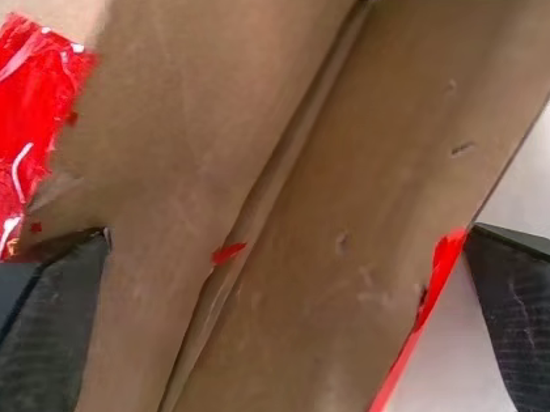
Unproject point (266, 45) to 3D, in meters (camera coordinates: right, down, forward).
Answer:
(-0.002, -0.033, 0.106)

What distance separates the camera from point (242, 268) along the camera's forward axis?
121 millimetres

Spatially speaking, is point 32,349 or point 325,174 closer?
point 32,349

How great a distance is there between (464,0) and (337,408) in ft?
0.259

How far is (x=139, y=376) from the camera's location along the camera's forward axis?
0.113 meters

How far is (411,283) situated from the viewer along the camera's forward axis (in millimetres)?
87

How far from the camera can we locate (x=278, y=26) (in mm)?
105

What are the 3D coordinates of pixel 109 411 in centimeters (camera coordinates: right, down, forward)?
(-3.5, 4.4, 10.9)

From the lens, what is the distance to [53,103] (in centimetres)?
8.2

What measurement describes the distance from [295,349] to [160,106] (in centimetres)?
5.3

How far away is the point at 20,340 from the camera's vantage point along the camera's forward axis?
6.4 centimetres

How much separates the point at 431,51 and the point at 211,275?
0.228 ft

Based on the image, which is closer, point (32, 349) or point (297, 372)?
point (32, 349)

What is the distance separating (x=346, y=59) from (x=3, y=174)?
0.242ft

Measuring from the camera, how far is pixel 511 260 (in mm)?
82

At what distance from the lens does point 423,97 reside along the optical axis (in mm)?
96

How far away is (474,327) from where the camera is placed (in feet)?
0.340

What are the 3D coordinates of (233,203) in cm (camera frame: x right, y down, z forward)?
(-1.0, -0.1, 12.0)

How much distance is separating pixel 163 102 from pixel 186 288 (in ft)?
0.151

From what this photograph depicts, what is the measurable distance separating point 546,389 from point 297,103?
7.4cm

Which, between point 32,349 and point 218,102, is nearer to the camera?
point 32,349
